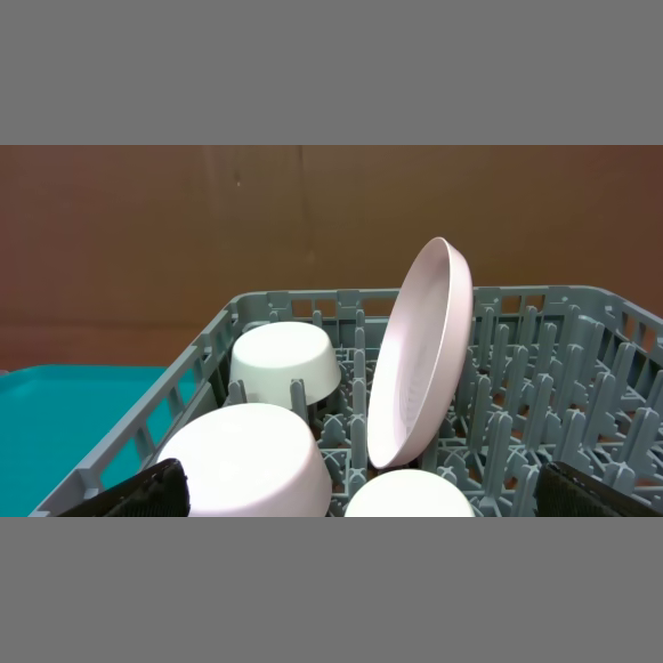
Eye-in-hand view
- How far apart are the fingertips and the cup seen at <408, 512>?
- Around 7 cm.
